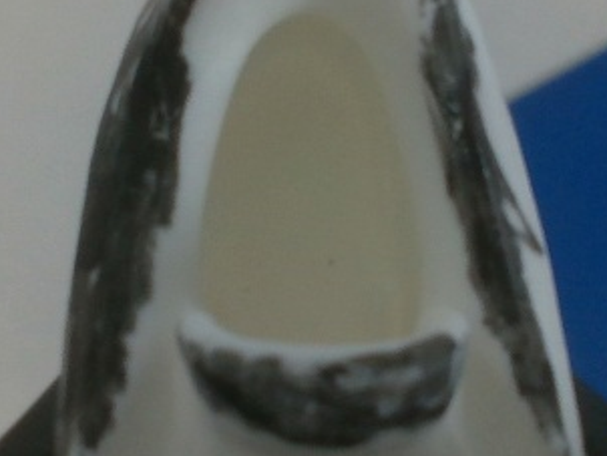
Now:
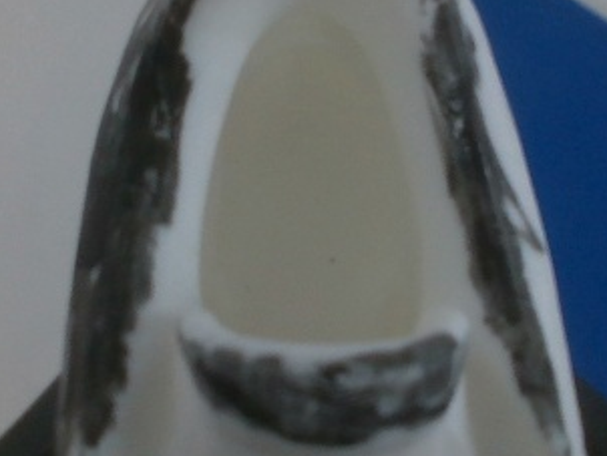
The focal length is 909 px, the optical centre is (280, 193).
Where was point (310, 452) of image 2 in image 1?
moved
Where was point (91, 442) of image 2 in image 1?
on the gripper
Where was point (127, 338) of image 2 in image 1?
on the gripper
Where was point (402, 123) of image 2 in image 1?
moved
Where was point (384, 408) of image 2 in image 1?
moved
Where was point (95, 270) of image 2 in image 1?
on the gripper
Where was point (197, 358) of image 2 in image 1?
on the gripper
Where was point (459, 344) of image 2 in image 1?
on the gripper
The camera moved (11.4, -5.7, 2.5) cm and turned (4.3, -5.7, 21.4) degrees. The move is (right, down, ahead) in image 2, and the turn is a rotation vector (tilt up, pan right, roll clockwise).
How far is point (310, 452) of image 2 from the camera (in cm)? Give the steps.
Match in image 1: it moved, so can't triangulate
Depth by eye ≈ 6.9 cm
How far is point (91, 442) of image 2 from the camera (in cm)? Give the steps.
Match in image 1: it moves with the camera, so can't triangulate
Depth by eye ≈ 10.0 cm
